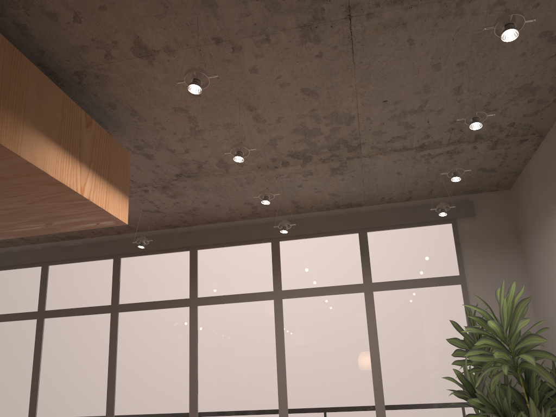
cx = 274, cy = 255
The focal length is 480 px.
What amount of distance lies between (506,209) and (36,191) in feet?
15.1

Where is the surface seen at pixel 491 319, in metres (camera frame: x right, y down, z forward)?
(1.56, 0.46, 3.46)

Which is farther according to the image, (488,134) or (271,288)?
(271,288)

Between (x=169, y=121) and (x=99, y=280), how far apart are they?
3062 millimetres

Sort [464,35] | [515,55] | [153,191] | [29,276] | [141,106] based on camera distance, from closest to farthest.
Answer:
[464,35]
[515,55]
[141,106]
[153,191]
[29,276]

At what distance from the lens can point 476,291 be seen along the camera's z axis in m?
5.05

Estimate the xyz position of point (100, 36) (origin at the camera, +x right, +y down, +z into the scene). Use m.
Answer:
(-1.00, -1.25, 2.75)

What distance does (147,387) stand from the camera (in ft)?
18.1

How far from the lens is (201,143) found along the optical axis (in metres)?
3.98

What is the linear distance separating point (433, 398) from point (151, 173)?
3.57 m

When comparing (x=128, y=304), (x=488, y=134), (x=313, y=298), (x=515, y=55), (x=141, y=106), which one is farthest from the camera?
(x=128, y=304)

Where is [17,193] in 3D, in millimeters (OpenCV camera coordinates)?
(-1561, -373, 2906)

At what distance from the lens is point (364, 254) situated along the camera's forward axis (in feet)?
17.7

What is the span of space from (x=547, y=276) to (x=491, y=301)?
706 millimetres

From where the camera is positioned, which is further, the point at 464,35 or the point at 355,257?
the point at 355,257

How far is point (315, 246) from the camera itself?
5541 millimetres

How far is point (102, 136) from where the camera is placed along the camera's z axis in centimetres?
329

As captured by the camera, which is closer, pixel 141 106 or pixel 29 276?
pixel 141 106

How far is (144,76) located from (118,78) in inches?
6.6

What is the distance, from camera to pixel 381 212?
5438 mm

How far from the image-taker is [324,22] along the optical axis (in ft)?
8.92

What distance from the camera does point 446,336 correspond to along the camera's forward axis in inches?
197

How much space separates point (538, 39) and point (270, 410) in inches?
161
